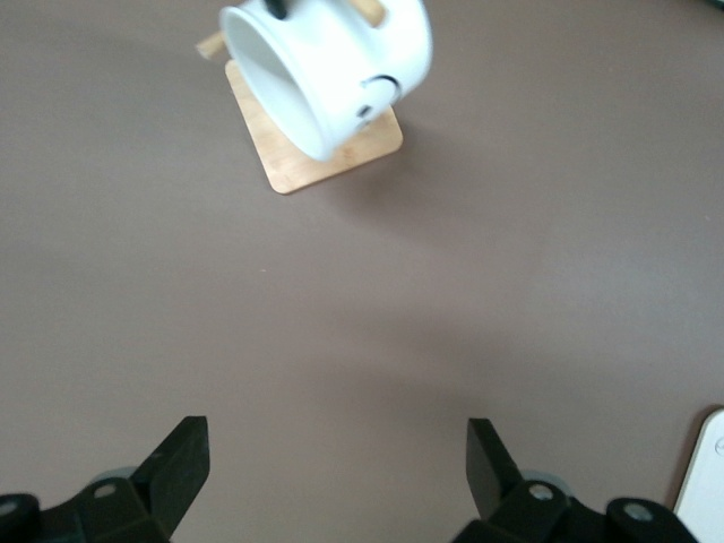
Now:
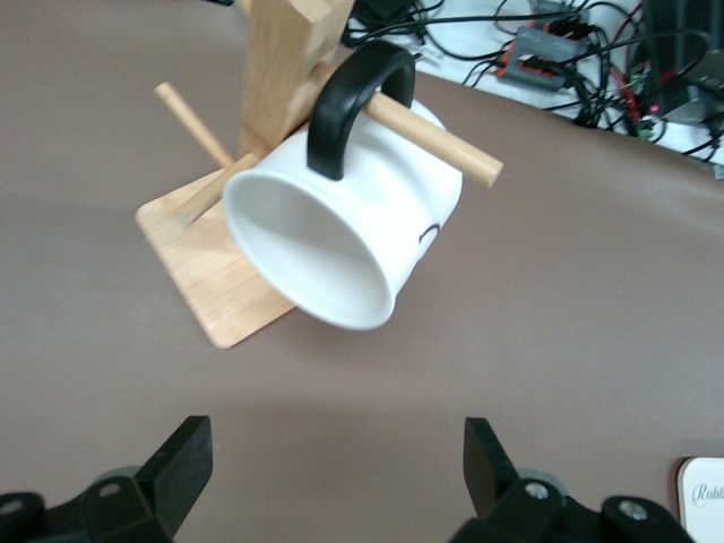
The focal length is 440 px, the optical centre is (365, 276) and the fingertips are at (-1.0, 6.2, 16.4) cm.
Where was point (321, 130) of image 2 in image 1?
out of view
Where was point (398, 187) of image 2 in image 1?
[337, 29]
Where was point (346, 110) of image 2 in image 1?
out of view
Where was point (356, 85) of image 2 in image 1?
out of view
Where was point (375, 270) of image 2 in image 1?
[316, 122]
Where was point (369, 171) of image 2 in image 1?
[313, 11]
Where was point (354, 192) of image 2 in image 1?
[298, 34]
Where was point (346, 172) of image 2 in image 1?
[293, 10]
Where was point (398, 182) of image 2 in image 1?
[338, 24]
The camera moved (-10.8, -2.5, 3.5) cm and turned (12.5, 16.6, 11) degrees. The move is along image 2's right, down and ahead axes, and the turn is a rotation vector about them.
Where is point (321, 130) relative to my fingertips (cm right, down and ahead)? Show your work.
Same point in image 1: out of view, so can't triangulate
Depth by eye ≈ 15.9 cm
Right of the camera = (x − centre x) × depth ÷ focal length = (321 − 365) × 15.9 ÷ 440 = -1.6 cm
Down from the camera = (y − centre y) × depth ÷ focal length = (130 − 276) × 15.9 ÷ 440 = -5.3 cm
From the fingertips = (right, down, depth) − fingertips = (-1.6, -5.3, 15.9) − (-1.0, 6.2, 16.4) = (-0.6, -11.5, -0.5) cm
Would closing now pinch that exact spot? no
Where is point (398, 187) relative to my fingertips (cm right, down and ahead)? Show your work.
Same point in image 1: (337, 29)
Lens distortion: small
With the camera's turn undone = (337, 29) rotated by (-12.5, -16.6, -11) degrees = (174, 151)
Parallax in x = 174 − 398 = -224 px
Pixels from centre = 174 − 365 = -191 px
Depth = (focal length × move right − pixels from centre × move ahead) ÷ parallax = (440 × (-10.8) − (-191) × 3.5) ÷ (-224) = (-4752 − (-668.5)) ÷ (-224) = -4083.5 ÷ (-224) = 18.2 cm
Right of the camera = (x − centre x) × depth ÷ focal length = (398 − 365) × 18.2 ÷ 440 = 1.4 cm
Down from the camera = (y − centre y) × depth ÷ focal length = (187 − 276) × 18.2 ÷ 440 = -3.7 cm
From the fingertips = (right, down, depth) − fingertips = (1.4, -3.7, 18.2) − (-1.0, 6.2, 16.4) = (2.4, -9.9, 1.8) cm
Would closing now pinch that exact spot? no
